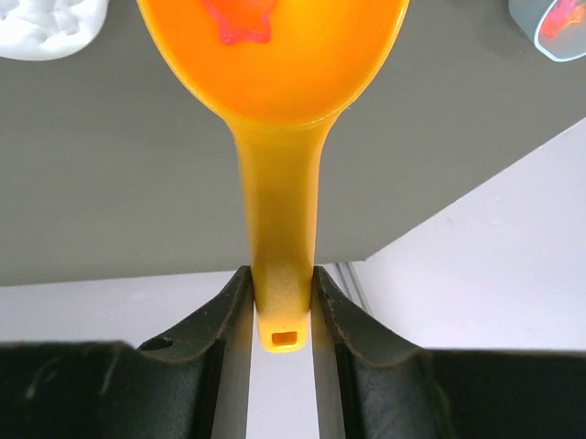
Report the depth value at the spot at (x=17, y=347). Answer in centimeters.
3.4
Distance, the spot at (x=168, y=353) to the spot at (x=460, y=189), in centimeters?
59.7
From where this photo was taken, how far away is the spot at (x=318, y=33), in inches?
3.2
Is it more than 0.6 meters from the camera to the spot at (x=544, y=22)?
Nope
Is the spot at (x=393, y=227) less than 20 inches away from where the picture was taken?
Nope
